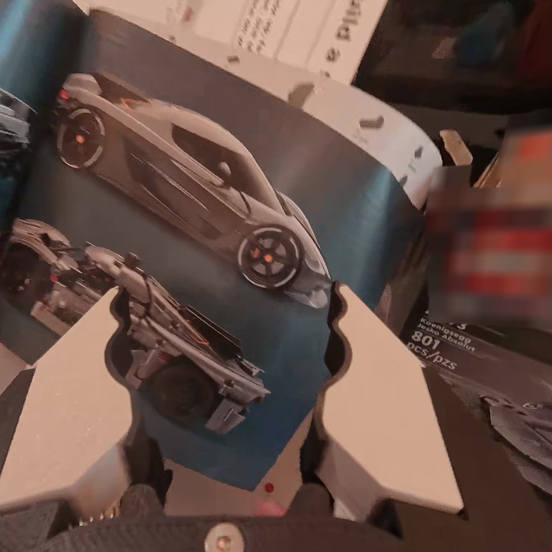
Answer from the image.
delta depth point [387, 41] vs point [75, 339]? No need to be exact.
around 87 centimetres
